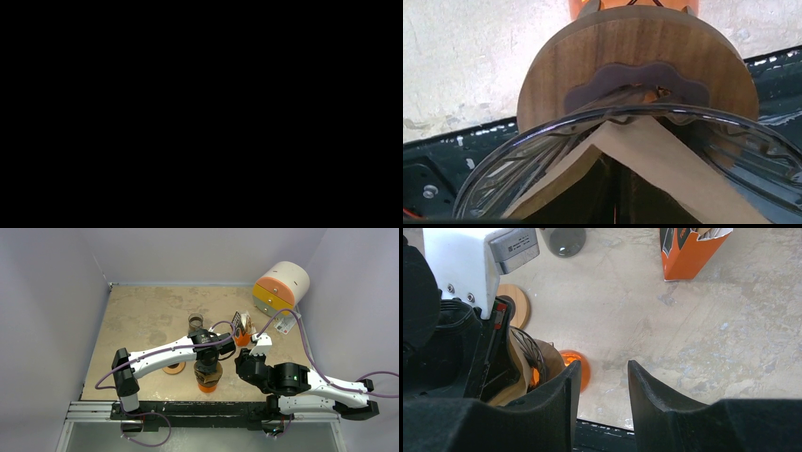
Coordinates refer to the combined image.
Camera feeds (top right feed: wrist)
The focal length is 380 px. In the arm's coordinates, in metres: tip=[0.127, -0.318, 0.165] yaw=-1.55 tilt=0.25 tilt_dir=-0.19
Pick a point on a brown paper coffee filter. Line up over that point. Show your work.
Brown paper coffee filter: pixel (695, 167)
Where the gripper would land: (620, 7)
Error right in the picture ≈ 0.020 m
Error up in the picture ≈ 0.028 m (as if seen from straight overhead; perspective puts the point's pixel below the landing spot)
Picture right, in the arm's axes = (cos(yaw), sin(yaw)) = (cos(-1.55), sin(-1.55)) = (0.021, -1.000)
Picture up, in the arm's axes = (-sin(yaw), cos(yaw)) = (1.000, 0.021)
Move = error right × picture right + error up × picture up = 0.020 × (0.021, -1.000) + 0.028 × (1.000, 0.021) = (0.028, -0.019) m
Target = tip + move = (0.127, -0.318) + (0.028, -0.019) = (0.155, -0.337) m
Distance to move = √(0.028² + (-0.019)²) = 0.034 m
Lined up before moving (within 0.02 m)? 0.034 ≥ 0.02, so no
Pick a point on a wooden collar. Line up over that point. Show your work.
Wooden collar: pixel (556, 68)
Where the gripper would land: (620, 7)
Error right in the picture ≈ -0.023 m
Error up in the picture ≈ 0.033 m (as if seen from straight overhead; perspective puts the point's pixel below the landing spot)
Picture right, in the arm's axes = (cos(yaw), sin(yaw)) = (cos(-1.55), sin(-1.55)) = (0.021, -1.000)
Picture up, in the arm's axes = (-sin(yaw), cos(yaw)) = (1.000, 0.021)
Move = error right × picture right + error up × picture up = -0.023 × (0.021, -1.000) + 0.033 × (1.000, 0.021) = (0.033, 0.024) m
Target = tip + move = (0.127, -0.318) + (0.033, 0.024) = (0.160, -0.294) m
Distance to move = √(0.033² + 0.024²) = 0.041 m
Lined up before moving (within 0.02 m)? 0.041 ≥ 0.02, so no
